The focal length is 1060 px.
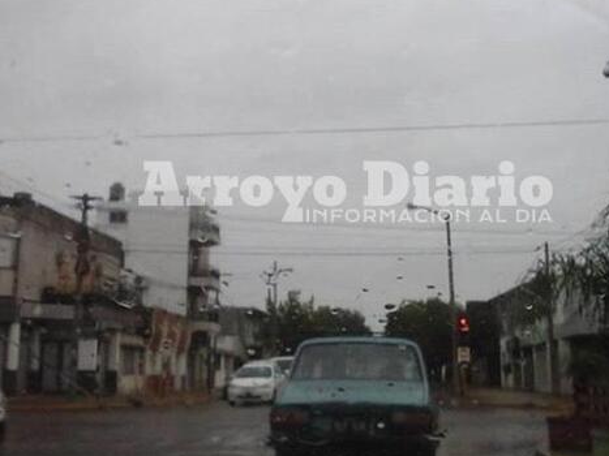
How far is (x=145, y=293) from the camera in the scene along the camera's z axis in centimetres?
6424

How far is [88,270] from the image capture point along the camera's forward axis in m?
45.6

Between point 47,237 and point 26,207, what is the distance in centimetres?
230

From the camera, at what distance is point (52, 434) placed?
20105mm

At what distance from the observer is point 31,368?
1740 inches

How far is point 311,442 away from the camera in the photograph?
35.4 feet

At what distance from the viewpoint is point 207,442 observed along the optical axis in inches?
714

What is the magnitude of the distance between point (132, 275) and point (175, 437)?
41.8m

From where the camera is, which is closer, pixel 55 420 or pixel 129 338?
pixel 55 420

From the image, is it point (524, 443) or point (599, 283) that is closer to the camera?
point (599, 283)

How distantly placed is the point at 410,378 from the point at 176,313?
53.0 m

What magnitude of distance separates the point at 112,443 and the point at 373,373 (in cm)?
718

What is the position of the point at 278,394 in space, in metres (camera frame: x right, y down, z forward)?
(-0.28, 1.80, 11.62)

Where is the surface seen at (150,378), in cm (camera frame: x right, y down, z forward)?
(-783, 767, 5489)

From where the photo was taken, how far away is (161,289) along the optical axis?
6707 cm

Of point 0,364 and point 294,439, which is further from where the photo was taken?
point 0,364

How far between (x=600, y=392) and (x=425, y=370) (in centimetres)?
339

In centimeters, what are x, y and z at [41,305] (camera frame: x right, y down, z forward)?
(-1069, 314, 4380)

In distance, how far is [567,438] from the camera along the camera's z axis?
1520 centimetres

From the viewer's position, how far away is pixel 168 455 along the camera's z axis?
609 inches

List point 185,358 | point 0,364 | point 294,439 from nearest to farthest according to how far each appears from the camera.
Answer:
point 294,439 < point 0,364 < point 185,358

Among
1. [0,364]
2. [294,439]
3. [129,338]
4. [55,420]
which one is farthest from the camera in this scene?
[129,338]

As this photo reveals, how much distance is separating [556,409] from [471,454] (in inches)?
648
